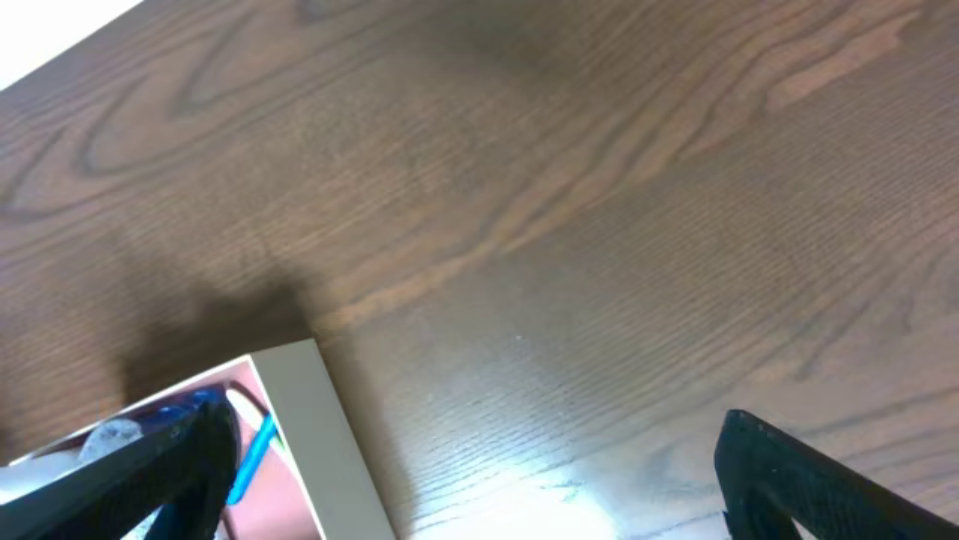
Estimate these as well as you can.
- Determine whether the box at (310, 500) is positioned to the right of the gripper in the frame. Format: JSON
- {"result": false}
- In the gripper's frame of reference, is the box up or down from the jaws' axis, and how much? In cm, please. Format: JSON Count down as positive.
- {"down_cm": 18.8}
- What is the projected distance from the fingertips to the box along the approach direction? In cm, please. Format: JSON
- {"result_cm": 14.3}
